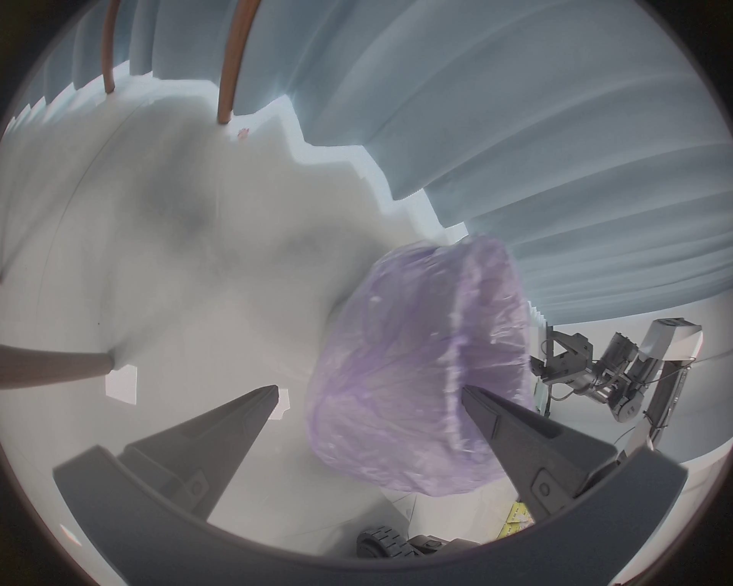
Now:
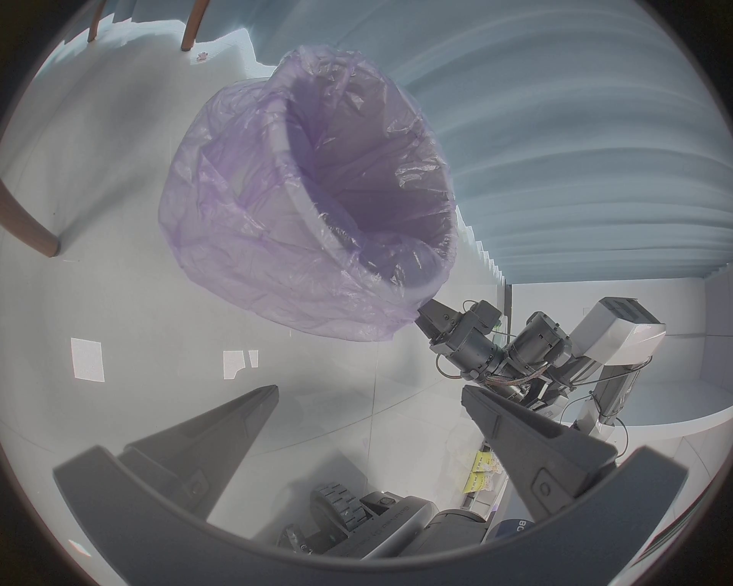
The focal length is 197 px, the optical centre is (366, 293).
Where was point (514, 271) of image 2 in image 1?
[557, 315]
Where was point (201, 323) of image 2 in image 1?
[278, 434]
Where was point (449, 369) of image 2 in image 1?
hidden
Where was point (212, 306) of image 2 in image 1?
[287, 418]
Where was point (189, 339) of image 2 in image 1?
[267, 448]
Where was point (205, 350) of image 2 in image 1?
[282, 455]
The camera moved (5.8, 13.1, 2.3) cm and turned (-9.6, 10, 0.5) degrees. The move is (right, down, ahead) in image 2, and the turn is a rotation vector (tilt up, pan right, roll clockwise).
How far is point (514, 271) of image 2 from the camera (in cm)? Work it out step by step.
Match in image 1: (557, 315)
Lens distortion: too large to triangulate
Depth by eye ≈ 151.1 cm
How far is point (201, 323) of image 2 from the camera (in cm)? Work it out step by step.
Match in image 1: (278, 434)
Lens distortion: too large to triangulate
Depth by eye ≈ 22.6 cm
